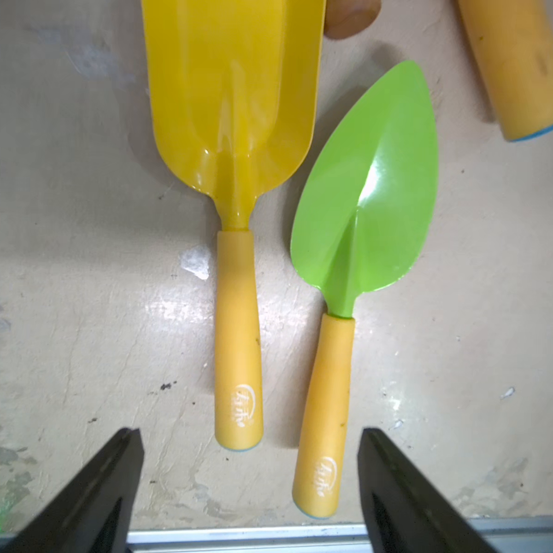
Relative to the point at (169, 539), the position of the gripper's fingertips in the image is higher.
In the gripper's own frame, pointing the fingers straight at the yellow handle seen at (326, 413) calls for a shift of 0.039m right and 0.048m down.
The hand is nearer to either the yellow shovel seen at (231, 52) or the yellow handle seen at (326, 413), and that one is the yellow handle.
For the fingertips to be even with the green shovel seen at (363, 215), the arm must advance 0.080m.
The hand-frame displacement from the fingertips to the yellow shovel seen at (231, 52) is 0.008m left, 0.103m up and 0.073m forward.
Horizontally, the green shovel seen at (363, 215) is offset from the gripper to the right.
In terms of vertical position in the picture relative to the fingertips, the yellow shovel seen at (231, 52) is further up.
